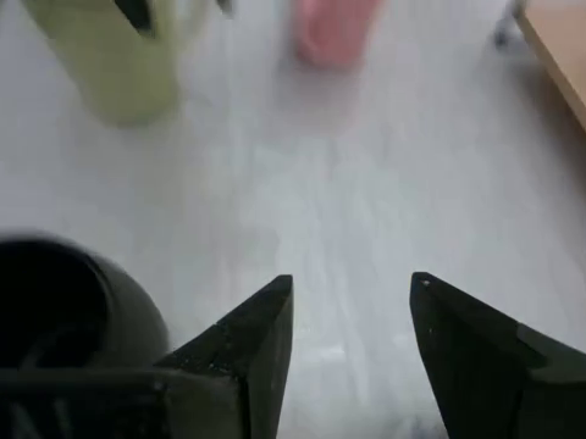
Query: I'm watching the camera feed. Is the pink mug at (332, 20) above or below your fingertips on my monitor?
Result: above
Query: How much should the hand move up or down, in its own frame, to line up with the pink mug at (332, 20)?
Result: 3.9 inches up
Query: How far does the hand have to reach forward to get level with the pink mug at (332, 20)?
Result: 10.6 inches
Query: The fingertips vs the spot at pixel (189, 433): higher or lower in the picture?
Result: higher
